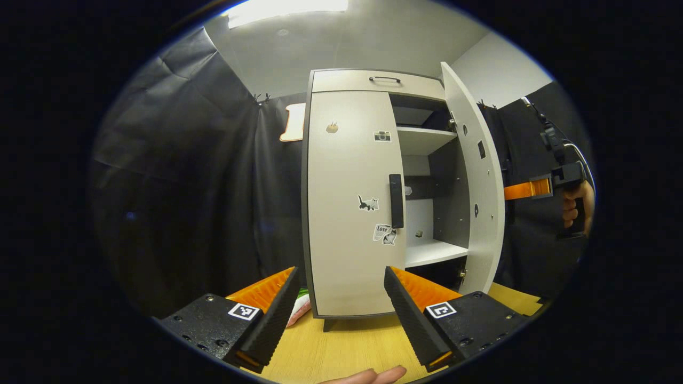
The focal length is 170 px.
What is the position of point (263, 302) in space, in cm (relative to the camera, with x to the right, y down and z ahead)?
(-4.9, 7.8, 7.9)

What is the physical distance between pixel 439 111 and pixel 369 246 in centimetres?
60.4

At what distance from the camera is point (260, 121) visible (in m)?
0.914

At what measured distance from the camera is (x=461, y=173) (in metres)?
0.457

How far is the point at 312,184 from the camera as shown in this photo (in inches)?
16.29

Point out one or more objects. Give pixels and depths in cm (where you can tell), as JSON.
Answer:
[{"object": "pale grey double-door shoe cabinet", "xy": [352, 213], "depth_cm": 40.9}, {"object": "light wooden table", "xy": [341, 346]}]

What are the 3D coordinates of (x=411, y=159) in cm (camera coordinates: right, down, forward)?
(31.5, -17.9, 70.7)

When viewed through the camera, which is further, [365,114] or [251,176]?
[251,176]

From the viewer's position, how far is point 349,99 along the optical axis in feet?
1.458

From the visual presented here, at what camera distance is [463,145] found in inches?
16.09

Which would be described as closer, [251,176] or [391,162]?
[391,162]

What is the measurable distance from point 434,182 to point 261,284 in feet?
2.446

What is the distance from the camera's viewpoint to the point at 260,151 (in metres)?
0.887

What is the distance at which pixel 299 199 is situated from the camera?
0.869m

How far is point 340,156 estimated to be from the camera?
42.0 cm

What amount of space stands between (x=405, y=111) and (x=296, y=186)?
0.662 m

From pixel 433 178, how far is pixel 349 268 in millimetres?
561

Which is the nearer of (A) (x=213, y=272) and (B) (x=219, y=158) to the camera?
(A) (x=213, y=272)
